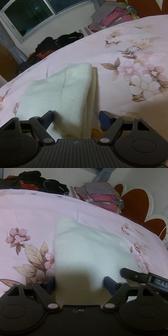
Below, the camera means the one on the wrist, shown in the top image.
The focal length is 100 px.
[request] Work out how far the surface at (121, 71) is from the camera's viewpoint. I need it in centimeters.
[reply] 19.3 centimeters
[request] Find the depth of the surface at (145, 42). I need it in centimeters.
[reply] 21.3 centimeters
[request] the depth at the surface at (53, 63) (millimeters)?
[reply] 332 millimeters
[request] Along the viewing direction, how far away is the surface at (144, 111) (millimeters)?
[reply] 124 millimeters
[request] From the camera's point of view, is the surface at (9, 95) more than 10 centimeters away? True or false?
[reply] true
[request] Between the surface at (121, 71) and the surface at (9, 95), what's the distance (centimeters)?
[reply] 46.1 centimeters
